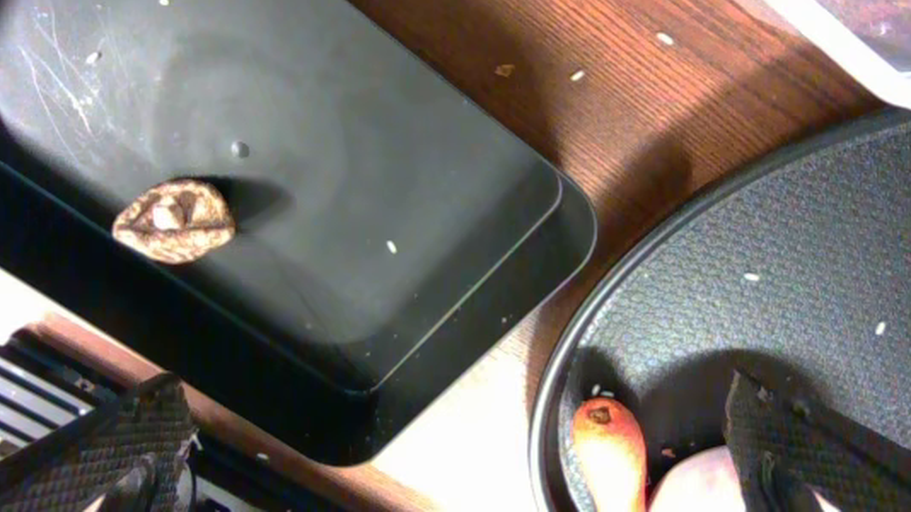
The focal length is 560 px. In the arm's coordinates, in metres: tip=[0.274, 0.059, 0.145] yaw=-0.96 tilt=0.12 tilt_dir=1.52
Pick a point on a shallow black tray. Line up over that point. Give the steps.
Shallow black tray: at (823, 273)
Spot straight below the gripper: (493, 152)
Offset right in the image ~ 0.149 m
Offset up in the image ~ -0.051 m
Image right, in the arm's axes = (cos(yaw), sin(yaw)) = (cos(-0.96), sin(-0.96)) = (0.574, -0.819)
Image up, in the arm's axes = (-sin(yaw), cos(yaw)) = (0.819, 0.574)
Move = offset right * image right + offset up * image up = 0.149 * (0.574, -0.819) + (-0.051) * (0.819, 0.574) = (0.044, -0.151) m
New position = tip + move = (0.274, 0.059) + (0.044, -0.151) = (0.318, -0.092) m
Length of the move = sqrt(0.044**2 + (-0.151)**2) = 0.157 m
Lined up before the move (within 0.02 m)? 0.157 >= 0.02, so no
